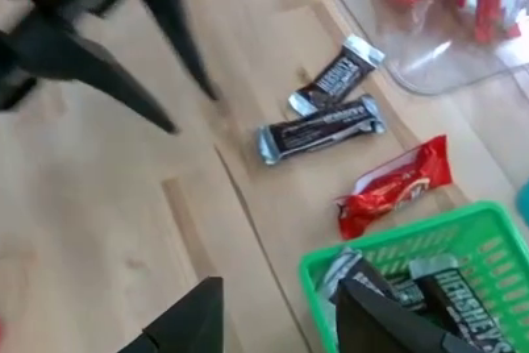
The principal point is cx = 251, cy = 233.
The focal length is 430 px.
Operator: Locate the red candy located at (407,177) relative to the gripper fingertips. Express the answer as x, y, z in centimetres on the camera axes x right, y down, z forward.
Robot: (8.7, -5.1, 15.9)
